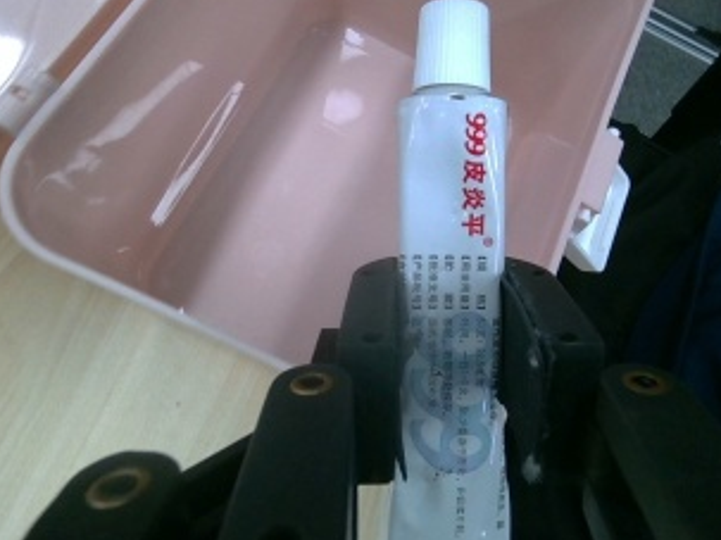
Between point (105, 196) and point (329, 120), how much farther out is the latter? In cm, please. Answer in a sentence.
The camera's distance to point (329, 120) is greater than its distance to point (105, 196) by 10.0 cm.
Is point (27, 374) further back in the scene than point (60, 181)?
yep
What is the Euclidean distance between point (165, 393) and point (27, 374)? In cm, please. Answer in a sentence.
Between point (165, 393) and point (27, 374), the distance is 6.1 cm.
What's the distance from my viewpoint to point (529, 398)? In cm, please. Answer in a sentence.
By my estimate, point (529, 398) is 8.0 cm from the camera.
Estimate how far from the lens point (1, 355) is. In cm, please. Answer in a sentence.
By my estimate, point (1, 355) is 24.9 cm from the camera.
